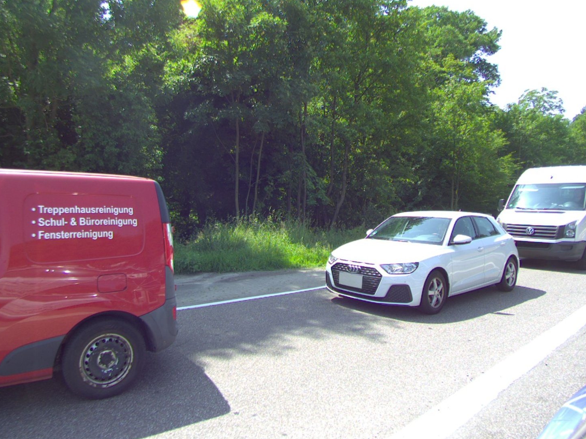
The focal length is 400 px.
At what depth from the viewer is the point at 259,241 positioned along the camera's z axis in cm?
1072

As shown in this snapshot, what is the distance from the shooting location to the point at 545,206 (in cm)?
1086

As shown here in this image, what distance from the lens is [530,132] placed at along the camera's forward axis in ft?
135

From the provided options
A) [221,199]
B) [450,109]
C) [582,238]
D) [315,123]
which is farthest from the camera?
[450,109]

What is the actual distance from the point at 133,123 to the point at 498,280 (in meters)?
10.5

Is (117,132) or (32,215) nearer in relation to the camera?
(32,215)

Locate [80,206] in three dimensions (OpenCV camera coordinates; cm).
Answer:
(-167, -10, 301)

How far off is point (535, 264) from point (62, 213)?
1118cm

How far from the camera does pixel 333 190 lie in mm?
21669

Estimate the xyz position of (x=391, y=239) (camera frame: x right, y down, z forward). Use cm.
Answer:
(154, 30, 653)

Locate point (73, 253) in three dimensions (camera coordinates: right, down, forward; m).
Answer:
(-1.67, 0.25, 2.92)

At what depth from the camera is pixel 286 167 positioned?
16882 mm

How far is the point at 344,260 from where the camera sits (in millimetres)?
6181

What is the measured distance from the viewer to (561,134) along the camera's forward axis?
54006 millimetres

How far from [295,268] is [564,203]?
6.98 meters

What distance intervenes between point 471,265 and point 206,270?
5405mm

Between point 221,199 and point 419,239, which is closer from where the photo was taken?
point 419,239

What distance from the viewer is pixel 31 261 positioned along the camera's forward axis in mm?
2732

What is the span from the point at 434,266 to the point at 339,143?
16.8 m

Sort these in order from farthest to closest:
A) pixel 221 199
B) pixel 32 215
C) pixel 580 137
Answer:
pixel 580 137
pixel 221 199
pixel 32 215

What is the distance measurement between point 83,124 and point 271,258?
246 inches

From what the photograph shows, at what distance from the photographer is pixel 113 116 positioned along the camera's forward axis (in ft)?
37.4

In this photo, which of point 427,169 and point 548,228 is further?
point 427,169
